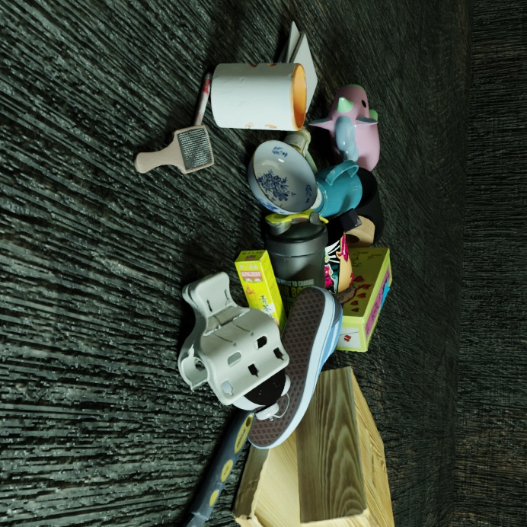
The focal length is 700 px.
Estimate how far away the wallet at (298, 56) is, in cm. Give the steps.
Edge pixels: (293, 21), (305, 112)
Real size ≈ 14.5 cm
Apparent size = √((305 − 293)² + (112 − 21)²) = 92 px
Distance = focal length × real size / apparent size = 700 × 14.5 / 92 = 110.3 cm
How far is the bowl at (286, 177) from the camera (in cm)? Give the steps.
Edge pixels: (282, 141), (282, 214)
Real size ≈ 10.4 cm
Apparent size = 214 − 141 = 73 px
Distance = focal length × real size / apparent size = 700 × 10.4 / 73 = 99.7 cm
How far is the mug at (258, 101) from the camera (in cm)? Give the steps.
Edge pixels: (210, 96), (307, 96)
Real size ≈ 12.3 cm
Apparent size = 307 − 210 = 97 px
Distance = focal length × real size / apparent size = 700 × 12.3 / 97 = 88.8 cm
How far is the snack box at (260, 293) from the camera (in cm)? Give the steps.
Edge pixels: (253, 250), (279, 327)
Real size ≈ 11.5 cm
Apparent size = √((279 − 253)² + (327 − 250)²) = 81 px
Distance = focal length × real size / apparent size = 700 × 11.5 / 81 = 99.4 cm
